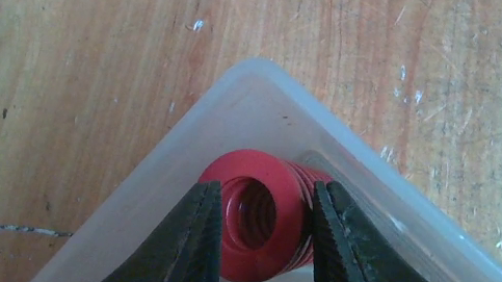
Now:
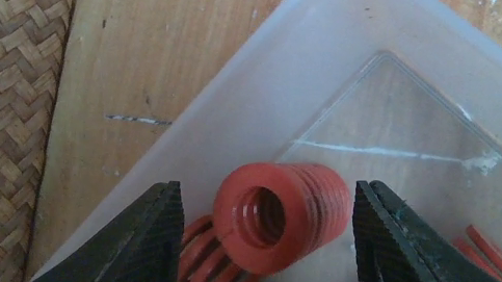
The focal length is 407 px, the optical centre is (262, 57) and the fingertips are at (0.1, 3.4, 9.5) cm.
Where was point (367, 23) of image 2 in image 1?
[288, 128]
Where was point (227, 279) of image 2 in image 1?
out of view
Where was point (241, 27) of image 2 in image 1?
[157, 122]
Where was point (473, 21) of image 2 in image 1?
[398, 121]
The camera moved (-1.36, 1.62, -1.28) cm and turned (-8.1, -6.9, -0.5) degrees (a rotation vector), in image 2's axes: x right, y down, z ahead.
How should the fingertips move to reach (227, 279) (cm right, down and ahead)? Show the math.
In image 1: out of view, so can't triangulate
Depth by eye: about 14.1 cm
Right of the camera = (x - centre x) * depth / focal length = (227 - 262) * 14.1 / 407 = -1.2 cm
Down from the camera = (y - centre y) * depth / focal length = (279 - 57) * 14.1 / 407 = 7.7 cm
Offset = (right, down, depth) - fingertips = (-1.2, 7.7, 14.1) - (0.1, 3.4, 9.5) = (-1.3, 4.3, 4.6) cm
Between the fingers? no
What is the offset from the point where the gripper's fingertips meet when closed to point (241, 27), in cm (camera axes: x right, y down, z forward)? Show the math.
In image 1: (157, 122)
Lens distortion: small
With the camera's turn undone = (157, 122) rotated by (8.1, 6.9, 0.5) degrees = (209, 62)
Parallax in y = 62 - 27 = 35 px
Pixels from centre = 62 - 57 = 5 px
Depth = (focal length * move down - pixels from centre * move ahead) / parallax = (407 * 1.62 - 5 * (-1.28)) / 35 = (659.34 - (-6.4)) / 35 = 665.74 / 35 = 19.0 cm
Right of the camera = (x - centre x) * depth / focal length = (241 - 262) * 19.0 / 407 = -1.0 cm
Down from the camera = (y - centre y) * depth / focal length = (27 - 57) * 19.0 / 407 = -1.4 cm
Offset = (right, down, depth) - fingertips = (-1.0, -1.4, 19.0) - (0.1, 3.4, 9.5) = (-1.1, -4.8, 9.5) cm
Between the fingers? no
